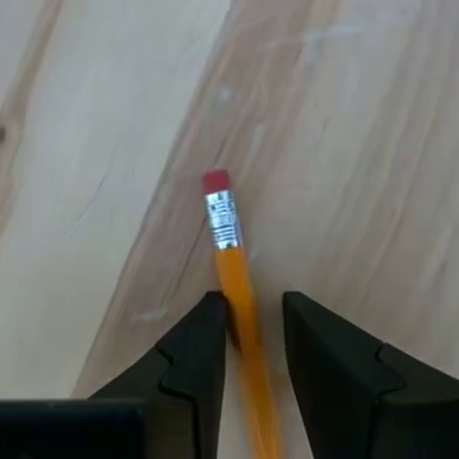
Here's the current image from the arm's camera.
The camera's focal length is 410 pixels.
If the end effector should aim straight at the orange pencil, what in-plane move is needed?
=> left: 0.007 metres, then up: 0.028 metres
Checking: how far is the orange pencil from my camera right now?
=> 0.085 metres
